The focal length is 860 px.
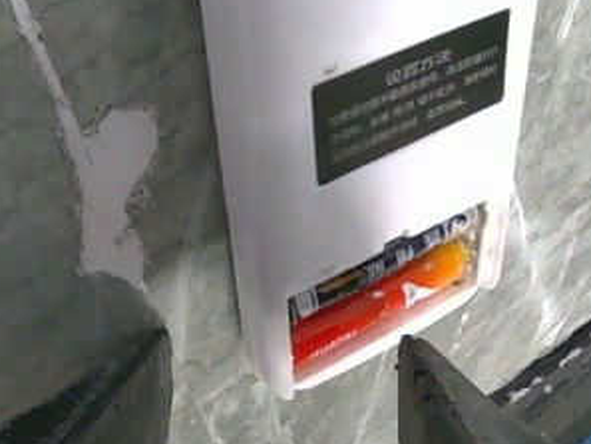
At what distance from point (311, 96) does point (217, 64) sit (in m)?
0.013

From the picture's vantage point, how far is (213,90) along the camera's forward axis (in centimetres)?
12.0

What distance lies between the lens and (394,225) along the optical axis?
0.144 metres

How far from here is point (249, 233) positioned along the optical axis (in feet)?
0.426

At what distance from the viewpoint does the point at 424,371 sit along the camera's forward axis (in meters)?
0.120

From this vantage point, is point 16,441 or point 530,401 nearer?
point 16,441

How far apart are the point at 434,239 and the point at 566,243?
7.1 centimetres

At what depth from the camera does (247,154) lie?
0.119m

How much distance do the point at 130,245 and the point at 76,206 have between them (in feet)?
0.042

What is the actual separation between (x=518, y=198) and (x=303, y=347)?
0.228 ft

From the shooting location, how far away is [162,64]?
0.123 metres

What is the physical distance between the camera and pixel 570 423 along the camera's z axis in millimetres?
280

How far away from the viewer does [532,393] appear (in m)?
0.250

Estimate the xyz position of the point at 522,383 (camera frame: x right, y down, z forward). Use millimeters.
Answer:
(66, 47, 247)

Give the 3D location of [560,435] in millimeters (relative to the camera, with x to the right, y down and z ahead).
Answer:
(88, 71, 282)

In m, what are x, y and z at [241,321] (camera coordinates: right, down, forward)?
(-0.009, 0.017, 0.149)

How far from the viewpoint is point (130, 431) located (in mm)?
118

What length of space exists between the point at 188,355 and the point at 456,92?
0.068m
